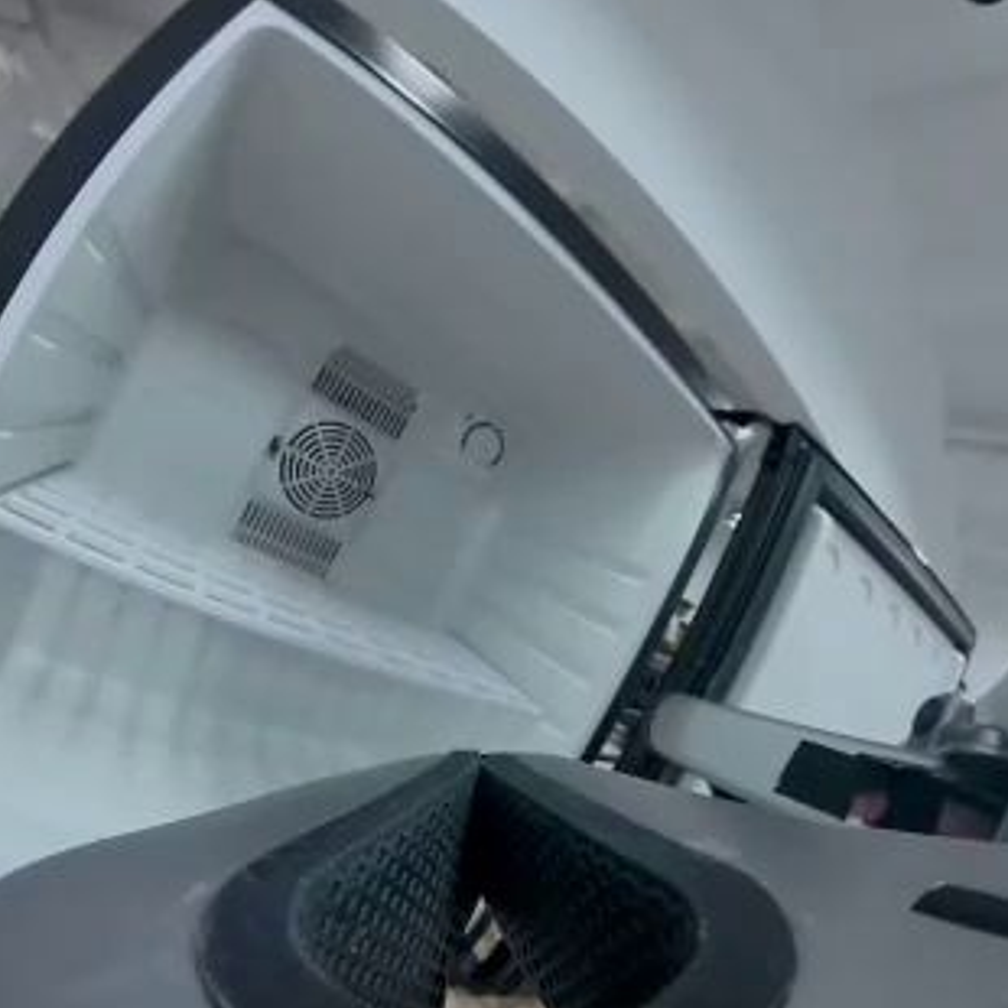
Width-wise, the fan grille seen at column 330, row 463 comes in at 80 mm.
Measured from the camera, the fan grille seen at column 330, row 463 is 392 mm away.
